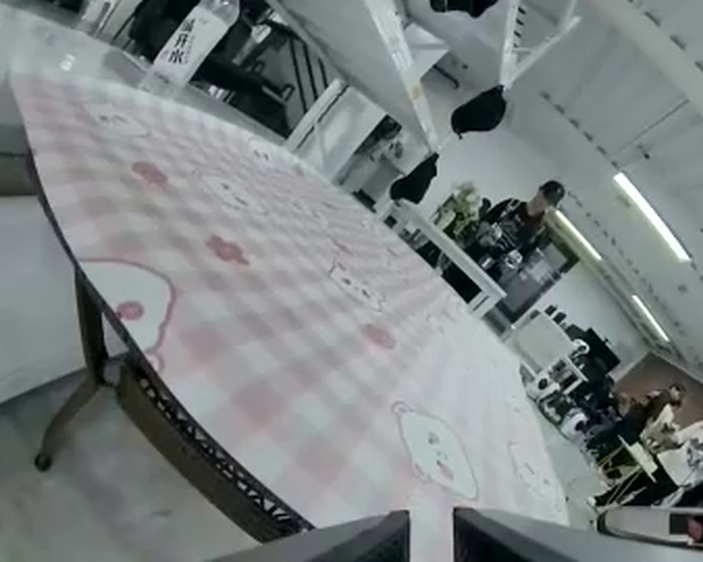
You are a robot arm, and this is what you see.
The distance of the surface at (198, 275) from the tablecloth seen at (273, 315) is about 5.3 centimeters.
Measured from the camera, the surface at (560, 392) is 318.0 centimeters away.
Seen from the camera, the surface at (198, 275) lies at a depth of 19.6 centimeters.
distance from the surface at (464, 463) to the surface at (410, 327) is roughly 19.7 centimeters
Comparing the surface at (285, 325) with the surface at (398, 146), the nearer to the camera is the surface at (285, 325).
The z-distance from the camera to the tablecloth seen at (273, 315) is 21.4 centimeters.
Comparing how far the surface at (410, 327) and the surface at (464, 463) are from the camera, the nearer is the surface at (464, 463).
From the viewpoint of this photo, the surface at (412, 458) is 17.2 centimeters away.
